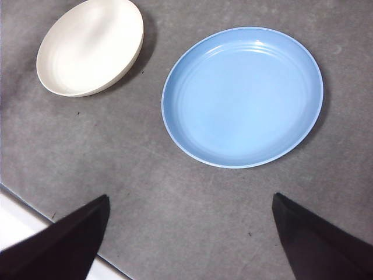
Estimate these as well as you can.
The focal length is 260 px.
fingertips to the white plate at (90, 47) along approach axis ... 15 inches.
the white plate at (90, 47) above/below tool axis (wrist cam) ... Up by 2 inches.
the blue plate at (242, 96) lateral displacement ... Right by 3 inches.
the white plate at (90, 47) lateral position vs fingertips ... Left by 7 inches.
